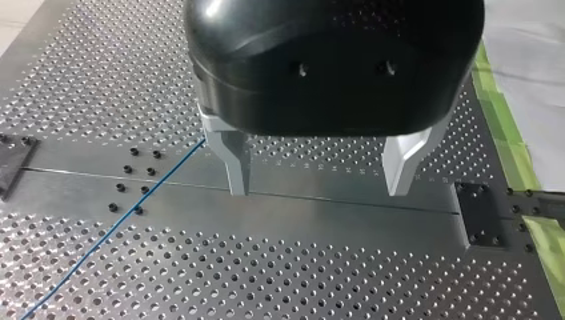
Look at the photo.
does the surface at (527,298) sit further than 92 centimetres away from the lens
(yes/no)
no

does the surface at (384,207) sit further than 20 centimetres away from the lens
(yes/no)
yes

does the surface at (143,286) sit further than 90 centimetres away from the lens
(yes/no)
no

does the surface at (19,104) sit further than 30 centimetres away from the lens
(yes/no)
yes

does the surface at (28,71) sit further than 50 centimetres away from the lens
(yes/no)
yes

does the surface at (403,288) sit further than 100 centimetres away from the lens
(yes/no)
no

